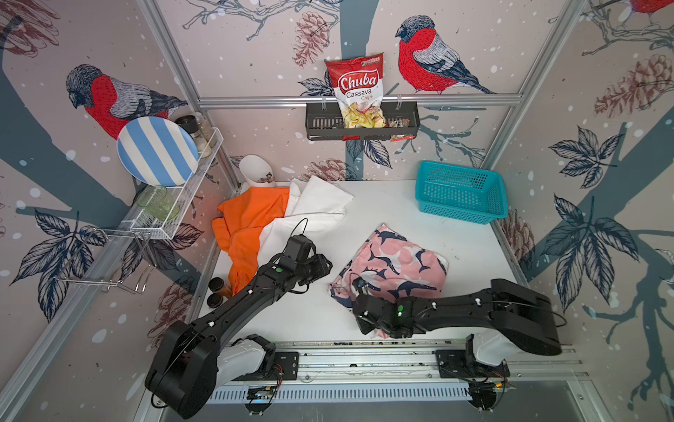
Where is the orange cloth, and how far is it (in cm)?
(242, 219), 107.5 cm
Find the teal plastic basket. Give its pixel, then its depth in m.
(472, 194), 1.179 m
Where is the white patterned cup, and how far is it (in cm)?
(257, 172), 112.3 cm
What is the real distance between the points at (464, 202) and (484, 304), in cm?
76.4
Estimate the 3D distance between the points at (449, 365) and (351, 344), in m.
0.293
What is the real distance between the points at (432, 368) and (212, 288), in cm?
72.7
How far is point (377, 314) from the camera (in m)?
0.619
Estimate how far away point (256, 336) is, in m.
0.686
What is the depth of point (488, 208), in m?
1.105
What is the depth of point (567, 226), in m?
0.788
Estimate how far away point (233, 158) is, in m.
1.176
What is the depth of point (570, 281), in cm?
78.3
